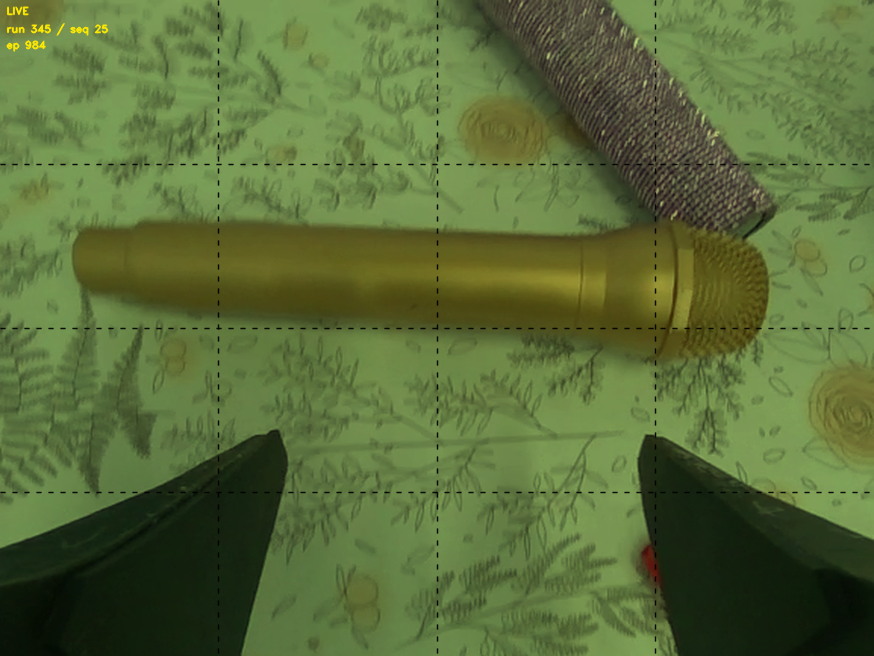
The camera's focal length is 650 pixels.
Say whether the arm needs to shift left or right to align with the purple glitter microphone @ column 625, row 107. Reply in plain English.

Right for the purple glitter microphone @ column 625, row 107.

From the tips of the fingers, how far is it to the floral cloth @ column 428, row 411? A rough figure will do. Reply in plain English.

It measures 83 millimeters.

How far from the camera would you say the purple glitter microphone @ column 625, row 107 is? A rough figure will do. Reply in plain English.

Depth: 250 millimeters.

